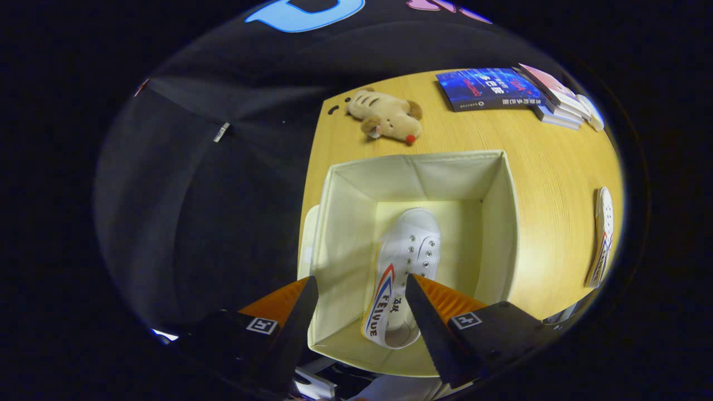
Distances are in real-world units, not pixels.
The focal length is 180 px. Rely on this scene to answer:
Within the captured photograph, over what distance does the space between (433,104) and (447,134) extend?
0.405ft

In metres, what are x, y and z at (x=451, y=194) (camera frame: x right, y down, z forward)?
(0.137, -0.023, 0.258)

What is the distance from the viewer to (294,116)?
28.26 inches

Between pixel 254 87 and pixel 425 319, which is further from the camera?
pixel 254 87

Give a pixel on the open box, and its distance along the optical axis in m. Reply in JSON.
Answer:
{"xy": [504, 223], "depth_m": 0.146}

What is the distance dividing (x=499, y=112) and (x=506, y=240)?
1.211 ft

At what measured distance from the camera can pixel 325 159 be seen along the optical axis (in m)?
0.48

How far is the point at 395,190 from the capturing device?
272 mm

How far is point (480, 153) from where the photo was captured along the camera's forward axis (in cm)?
14.3

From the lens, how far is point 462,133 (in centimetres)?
31.5

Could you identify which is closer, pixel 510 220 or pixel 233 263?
pixel 510 220

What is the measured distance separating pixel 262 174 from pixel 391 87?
673 mm

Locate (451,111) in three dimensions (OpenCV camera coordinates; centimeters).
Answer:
(21.1, -26.2, 33.8)

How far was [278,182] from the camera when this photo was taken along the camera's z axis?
2.643 feet

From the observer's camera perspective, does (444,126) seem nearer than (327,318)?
No

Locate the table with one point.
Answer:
(551, 161)

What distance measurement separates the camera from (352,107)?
42.4cm

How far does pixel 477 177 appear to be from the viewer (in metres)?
0.19

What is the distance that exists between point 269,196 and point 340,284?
0.68 metres
